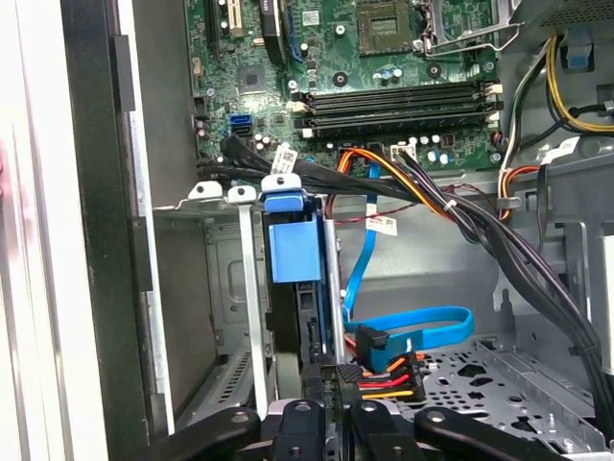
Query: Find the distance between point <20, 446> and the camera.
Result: 13.4 in
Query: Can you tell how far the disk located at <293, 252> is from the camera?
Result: 6.7 in
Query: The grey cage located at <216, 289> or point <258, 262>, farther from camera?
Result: the grey cage located at <216, 289>
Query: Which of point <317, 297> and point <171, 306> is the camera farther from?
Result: point <171, 306>
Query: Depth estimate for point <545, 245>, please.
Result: 11.0 in
